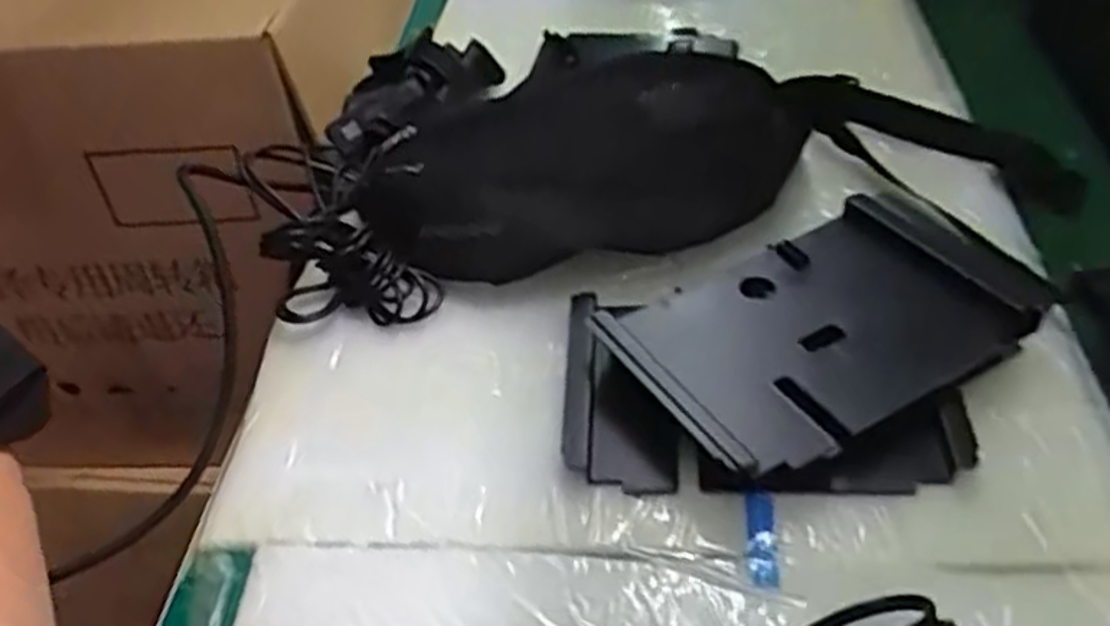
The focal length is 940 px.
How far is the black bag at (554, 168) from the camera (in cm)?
58.4
